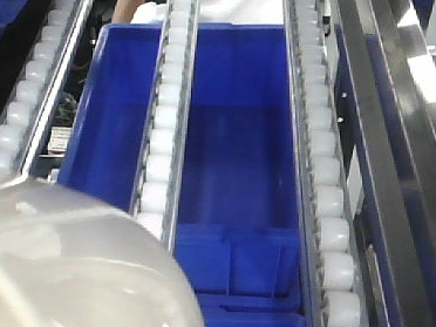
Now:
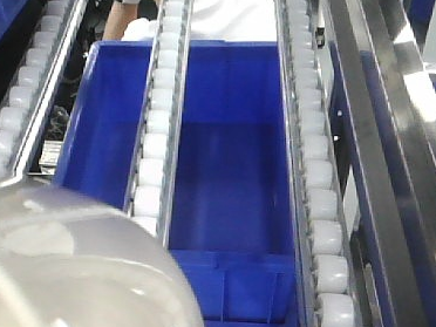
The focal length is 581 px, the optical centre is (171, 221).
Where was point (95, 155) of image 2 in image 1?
[105, 135]
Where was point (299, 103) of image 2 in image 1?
[304, 78]
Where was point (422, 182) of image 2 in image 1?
[421, 150]
